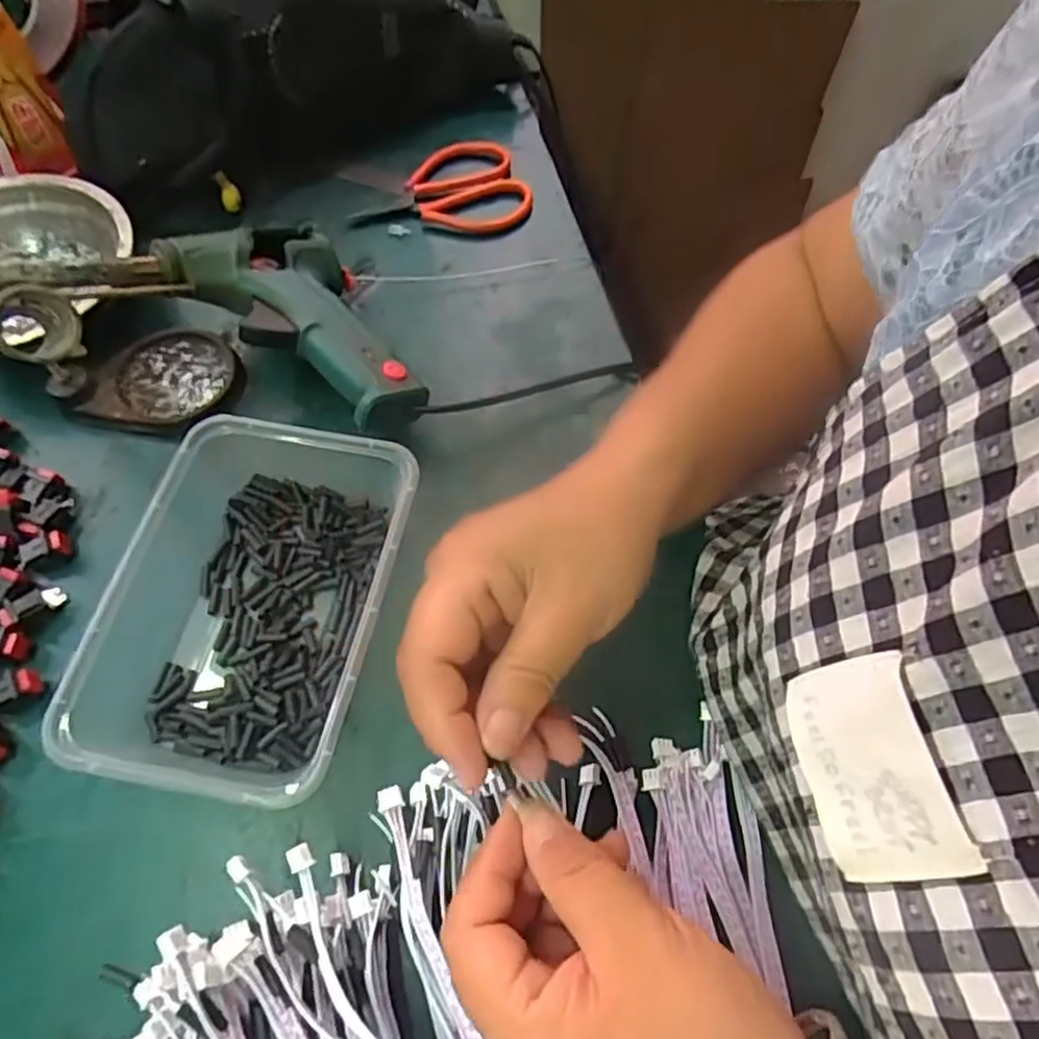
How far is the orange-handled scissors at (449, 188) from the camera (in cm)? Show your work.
Edges: (348, 224), (533, 192)
Real size parallel to the image plane ~ 12.5 cm
Size in the image = sqrt((533 - 348)**2 + (224 - 192)**2) = 188 px
Focal length ~ 710 px
Distance = focal length * real size / size in the image = 710 * 12.5 / 188 = 47.2 cm
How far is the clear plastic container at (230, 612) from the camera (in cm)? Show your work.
Edges: (291, 426), (170, 791)
Real size parallel to the image plane ~ 17.2 cm
Size in the image = sqrt((291 - 170)**2 + (791 - 426)**2) = 385 px
Distance = focal length * real size / size in the image = 710 * 17.2 / 385 = 31.7 cm
